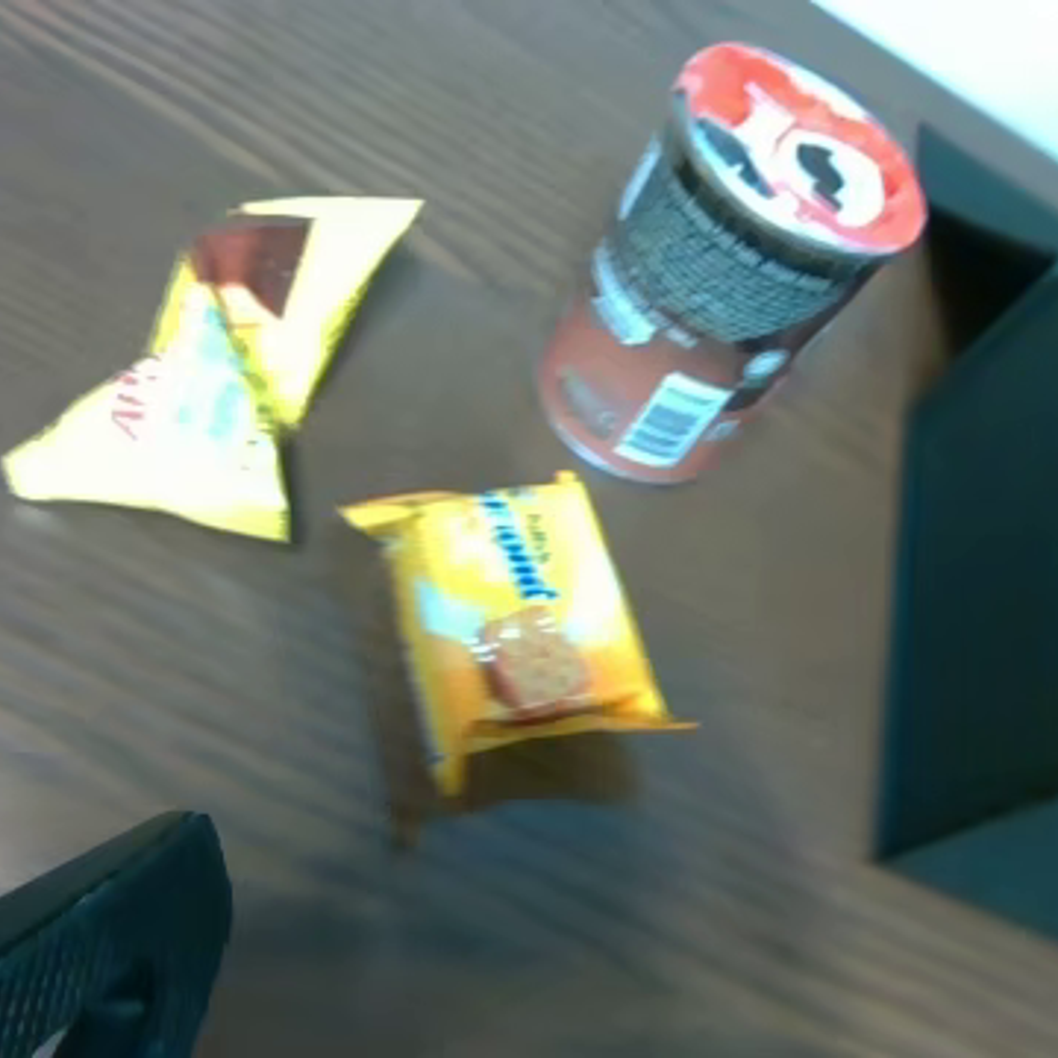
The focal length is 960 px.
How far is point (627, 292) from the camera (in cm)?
23.8
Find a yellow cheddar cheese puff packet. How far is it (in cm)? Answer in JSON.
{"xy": [286, 260], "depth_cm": 23.4}
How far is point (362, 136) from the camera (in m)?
0.308
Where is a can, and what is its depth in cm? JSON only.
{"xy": [771, 207], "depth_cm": 20.8}
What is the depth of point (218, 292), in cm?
22.3
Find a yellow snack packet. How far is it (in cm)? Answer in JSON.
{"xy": [527, 665], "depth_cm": 20.9}
